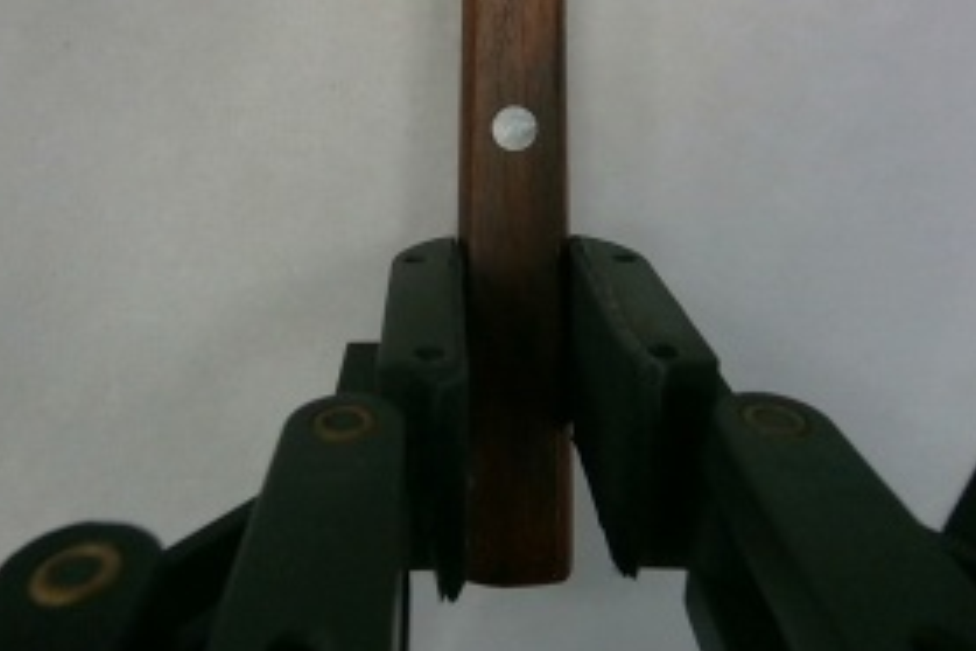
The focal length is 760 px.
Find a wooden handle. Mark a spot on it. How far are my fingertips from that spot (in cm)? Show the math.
Where the fingertips would meet: pixel (520, 292), depth ≈ 11.2 cm
Wooden handle: pixel (515, 208), depth ≈ 8.9 cm
Ahead = object depth − fingertip depth = 8.9 − 11.2 = -2.3 cm
Right of the fingertips ≈ -0.3 cm
Down from the fingertips ≈ -1.1 cm
Distance = √(ahead² + right² + down²) = √((-2.3)² + (-0.3)² + (-1.1)²) = 2.6 cm
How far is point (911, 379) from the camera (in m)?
0.118
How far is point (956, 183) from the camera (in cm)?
11.7
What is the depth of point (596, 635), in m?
0.116
